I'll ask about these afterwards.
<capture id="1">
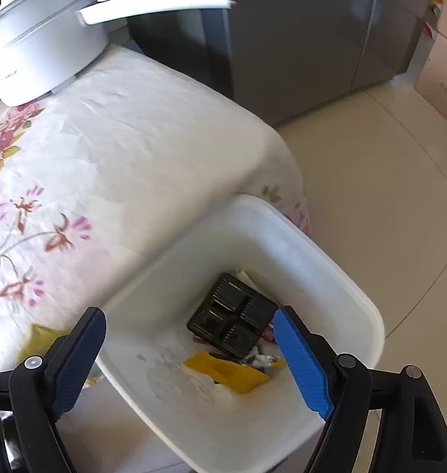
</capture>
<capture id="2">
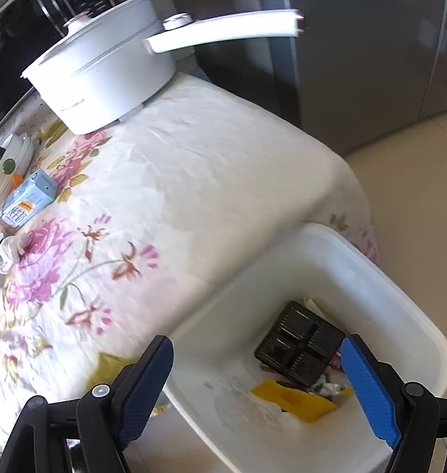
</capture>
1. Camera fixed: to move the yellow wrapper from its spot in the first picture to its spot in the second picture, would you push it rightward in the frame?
Yes.
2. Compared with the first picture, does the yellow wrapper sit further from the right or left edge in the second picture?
Left.
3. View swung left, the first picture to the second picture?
Yes.
